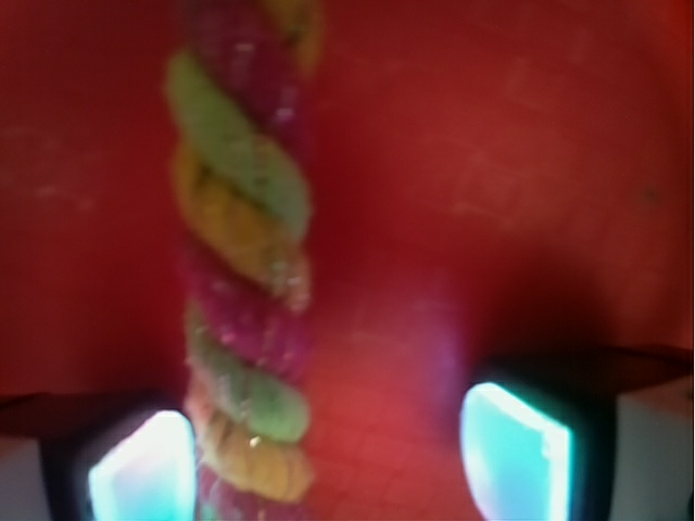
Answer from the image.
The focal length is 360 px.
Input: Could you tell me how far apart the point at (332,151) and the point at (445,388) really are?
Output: 55mm.
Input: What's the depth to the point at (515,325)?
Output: 74mm.
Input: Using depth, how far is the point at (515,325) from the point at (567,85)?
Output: 49mm.
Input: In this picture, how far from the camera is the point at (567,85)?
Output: 65mm.
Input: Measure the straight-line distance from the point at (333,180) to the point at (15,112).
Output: 64mm.
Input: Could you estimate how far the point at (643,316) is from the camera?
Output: 74mm.
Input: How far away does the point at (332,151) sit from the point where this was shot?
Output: 66mm.
